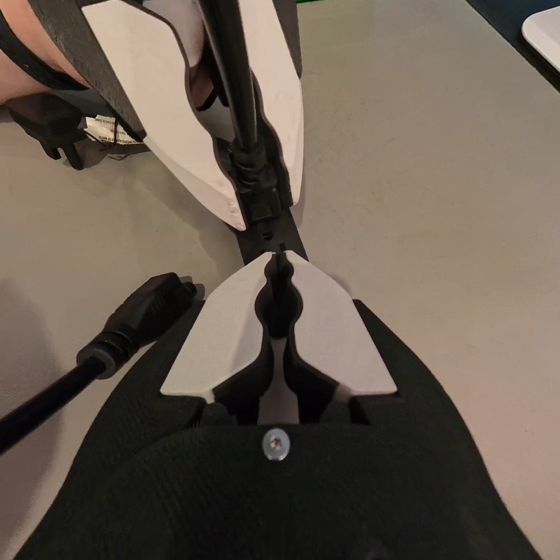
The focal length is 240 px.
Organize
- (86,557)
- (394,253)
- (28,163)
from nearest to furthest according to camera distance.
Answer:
(86,557), (394,253), (28,163)

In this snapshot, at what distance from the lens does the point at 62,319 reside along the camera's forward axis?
0.534ft

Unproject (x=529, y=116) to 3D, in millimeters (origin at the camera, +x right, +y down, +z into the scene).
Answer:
(209, -136, 197)

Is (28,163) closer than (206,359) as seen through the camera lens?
No

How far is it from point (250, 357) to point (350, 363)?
0.100ft

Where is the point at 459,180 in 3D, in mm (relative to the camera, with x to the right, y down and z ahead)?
(139, -76, 183)

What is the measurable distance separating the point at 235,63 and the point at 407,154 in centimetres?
18.0

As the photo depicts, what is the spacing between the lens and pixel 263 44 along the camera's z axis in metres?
0.100

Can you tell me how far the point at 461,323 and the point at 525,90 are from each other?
0.222 metres

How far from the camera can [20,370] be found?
0.154m

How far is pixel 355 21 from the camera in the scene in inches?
9.50

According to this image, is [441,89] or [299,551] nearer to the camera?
[299,551]

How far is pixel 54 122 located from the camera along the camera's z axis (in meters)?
0.162

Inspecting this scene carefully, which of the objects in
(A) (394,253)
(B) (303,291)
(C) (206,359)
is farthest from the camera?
(A) (394,253)

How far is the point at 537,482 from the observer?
4.97 inches

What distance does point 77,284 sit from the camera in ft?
0.557

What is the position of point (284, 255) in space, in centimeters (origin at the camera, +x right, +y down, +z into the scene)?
(0.2, -1.3, 12.5)

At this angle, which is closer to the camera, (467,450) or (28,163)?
(467,450)

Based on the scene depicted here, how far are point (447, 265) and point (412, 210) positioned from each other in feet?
0.154

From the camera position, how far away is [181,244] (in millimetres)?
176

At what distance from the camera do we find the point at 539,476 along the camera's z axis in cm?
12.7

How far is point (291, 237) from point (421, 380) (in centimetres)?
9.7

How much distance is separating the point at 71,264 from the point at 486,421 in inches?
11.39
